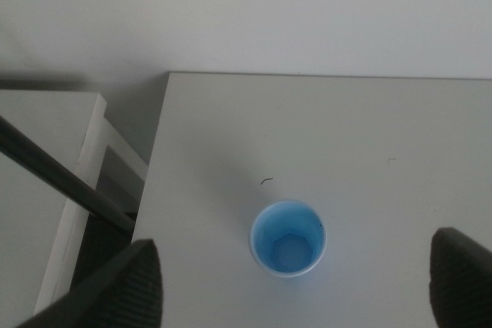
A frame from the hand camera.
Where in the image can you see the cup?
288,239
